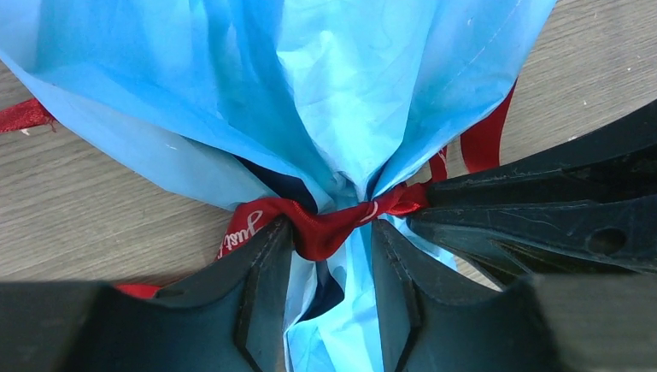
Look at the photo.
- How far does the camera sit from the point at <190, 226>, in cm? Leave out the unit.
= 18.2
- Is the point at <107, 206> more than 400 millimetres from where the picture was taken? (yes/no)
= no
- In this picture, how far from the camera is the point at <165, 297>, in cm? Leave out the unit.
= 7.3
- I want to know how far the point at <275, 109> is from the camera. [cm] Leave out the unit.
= 13.7
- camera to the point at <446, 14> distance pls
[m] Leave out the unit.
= 0.138
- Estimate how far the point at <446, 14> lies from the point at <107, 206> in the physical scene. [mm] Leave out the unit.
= 166
